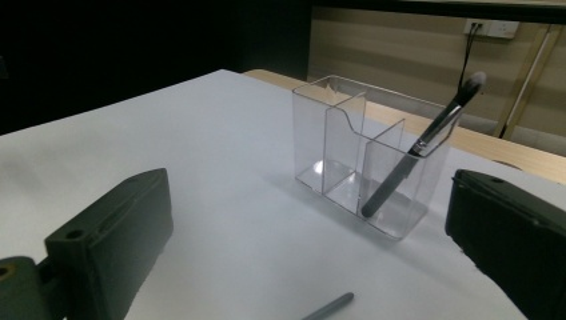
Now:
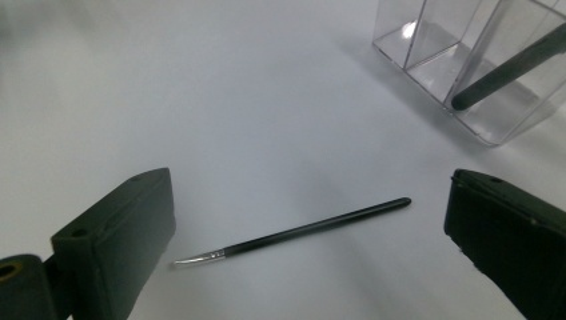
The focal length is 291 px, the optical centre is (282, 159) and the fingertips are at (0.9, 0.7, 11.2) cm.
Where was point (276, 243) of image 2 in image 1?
out of view
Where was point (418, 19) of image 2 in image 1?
[323, 158]
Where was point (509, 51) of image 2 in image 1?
[383, 173]
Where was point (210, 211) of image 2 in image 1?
out of view
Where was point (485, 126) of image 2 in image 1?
[388, 225]
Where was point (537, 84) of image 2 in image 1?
[406, 190]
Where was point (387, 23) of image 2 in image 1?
[303, 162]
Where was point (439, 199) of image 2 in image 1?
[374, 288]
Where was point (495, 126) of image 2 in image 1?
[395, 224]
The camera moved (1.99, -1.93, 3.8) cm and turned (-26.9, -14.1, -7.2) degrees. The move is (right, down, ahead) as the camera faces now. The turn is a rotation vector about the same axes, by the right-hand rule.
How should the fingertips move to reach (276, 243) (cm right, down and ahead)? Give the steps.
Same point in image 1: out of view, so can't triangulate
Estimated depth ≈ 17.3 cm
Right of the camera = (x - centre x) * depth / focal length = (276 - 282) * 17.3 / 291 = -0.4 cm
Down from the camera = (y - centre y) * depth / focal length = (243 - 159) * 17.3 / 291 = 5.0 cm
Offset = (right, down, depth) - fingertips = (-0.4, 5.0, 17.3) - (0.9, 0.7, 11.2) = (-1.3, 4.3, 6.1) cm
Between the fingers? no
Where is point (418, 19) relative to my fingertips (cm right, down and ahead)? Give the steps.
Same point in image 1: (323, 158)
Lens distortion: small
Corrected for the turn = (323, 158) rotated by (26.9, 14.1, 7.2) degrees = (421, 16)
Parallax in x = 421 - 418 = 3 px, too small to triangulate
Estimated depth ≈ 18.4 cm
Right of the camera ≈ 8.7 cm
Down from the camera ≈ -9.0 cm
Offset = (right, down, depth) - fingertips = (8.7, -9.0, 18.4) - (0.9, 0.7, 11.2) = (7.8, -9.7, 7.2) cm
Between the fingers? no
